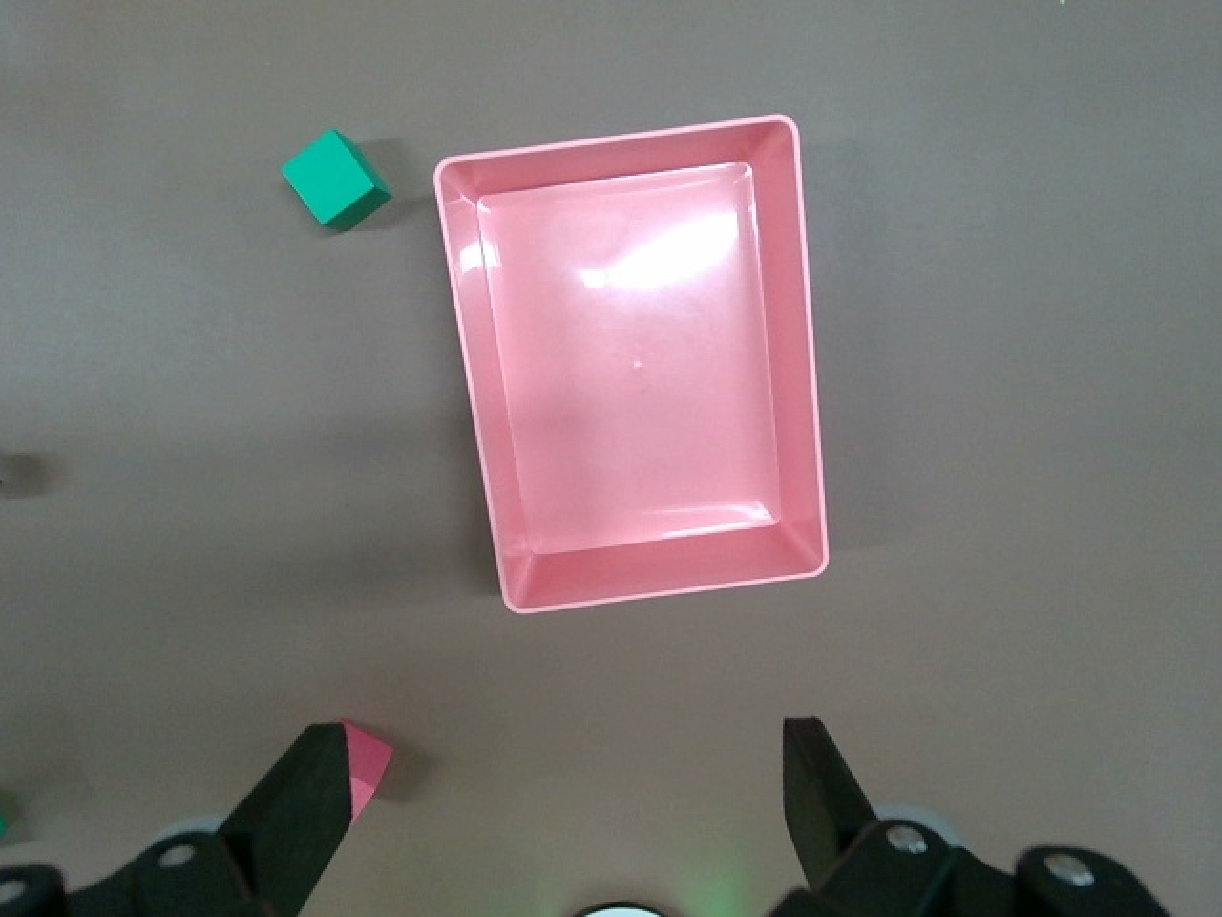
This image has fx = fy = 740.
Prompt: The left gripper takes the green cube located at (333, 176) and the right gripper takes the pink tray located at (631, 268), both held across their width. Which gripper is closed further, left arm or right arm?
Response: Left arm.

Prompt: Could the robot's hand more easily wrap fully around the pink tray located at (631, 268) than around the green cube located at (333, 176)?
Response: No.

